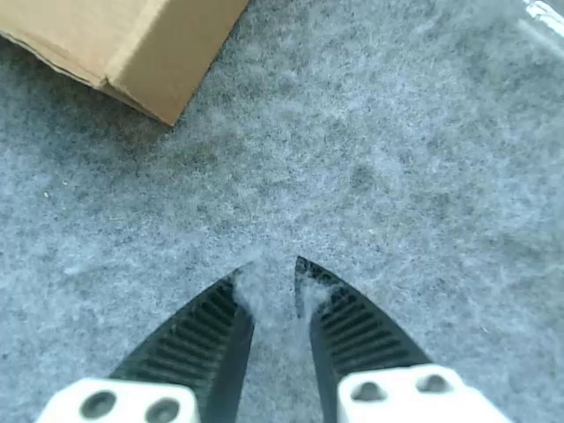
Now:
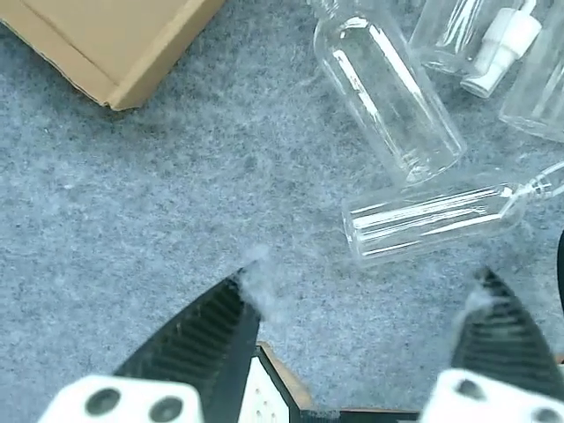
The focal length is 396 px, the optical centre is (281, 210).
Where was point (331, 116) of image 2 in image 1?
[485, 69]
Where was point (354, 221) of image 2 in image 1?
out of view
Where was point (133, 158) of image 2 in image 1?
[170, 209]
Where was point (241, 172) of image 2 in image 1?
[346, 196]
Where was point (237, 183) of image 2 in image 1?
[344, 217]
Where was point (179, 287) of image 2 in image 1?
out of view
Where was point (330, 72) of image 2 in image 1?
[462, 5]
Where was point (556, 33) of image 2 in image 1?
out of view
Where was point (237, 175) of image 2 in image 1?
[341, 203]
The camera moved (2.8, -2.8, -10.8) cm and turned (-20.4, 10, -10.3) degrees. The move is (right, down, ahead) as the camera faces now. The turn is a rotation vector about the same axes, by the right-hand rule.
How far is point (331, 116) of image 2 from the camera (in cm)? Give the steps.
Match in image 1: (485, 69)
Lens distortion: small
With the camera's turn undone = (485, 69) rotated by (20.4, -10, 10.3) degrees = (470, -58)
Shift in y = -58 - 116 = -174 px
Pixels from centre = -58 - 210 = -268 px
Depth = (focal length · move down - pixels from centre · move ahead) / shift = (396 · (-2.8) - (-268) · (-10.8)) / (-174) = (-1108.8 - 2894.4) / (-174) = -4003.2 / (-174) = 23.0 cm
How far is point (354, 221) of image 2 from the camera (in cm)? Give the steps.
Match in image 1: out of view, so can't triangulate
Depth ≈ 24.4 cm
